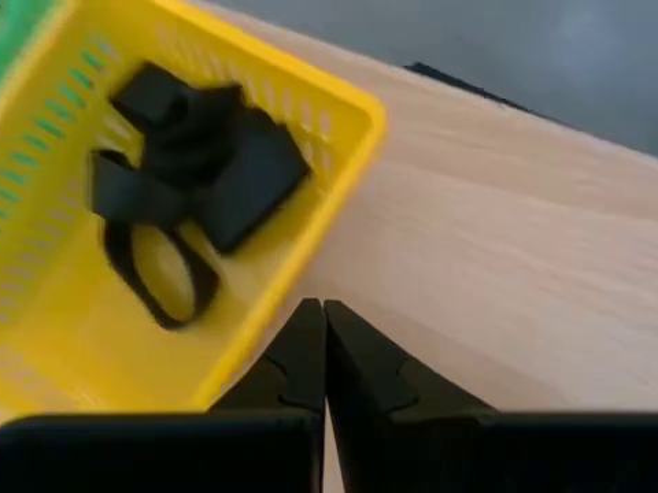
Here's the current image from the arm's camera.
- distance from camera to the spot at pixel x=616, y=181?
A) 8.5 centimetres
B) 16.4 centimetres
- B)
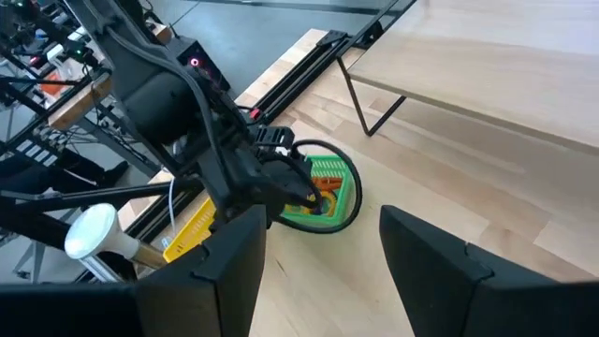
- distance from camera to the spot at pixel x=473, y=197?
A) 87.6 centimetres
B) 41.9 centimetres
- B)
